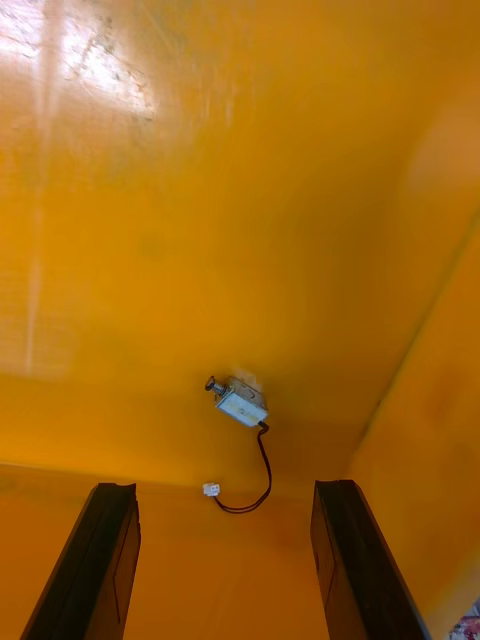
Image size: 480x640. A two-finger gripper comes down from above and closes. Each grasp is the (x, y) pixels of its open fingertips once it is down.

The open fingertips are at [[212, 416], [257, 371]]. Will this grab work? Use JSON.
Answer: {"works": true}

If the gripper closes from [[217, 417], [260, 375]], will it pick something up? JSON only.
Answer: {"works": true}

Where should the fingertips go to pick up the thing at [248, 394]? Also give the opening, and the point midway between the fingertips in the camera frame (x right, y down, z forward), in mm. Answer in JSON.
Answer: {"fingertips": [[209, 419], [262, 368]], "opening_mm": 34, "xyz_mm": [2, 36, 168]}

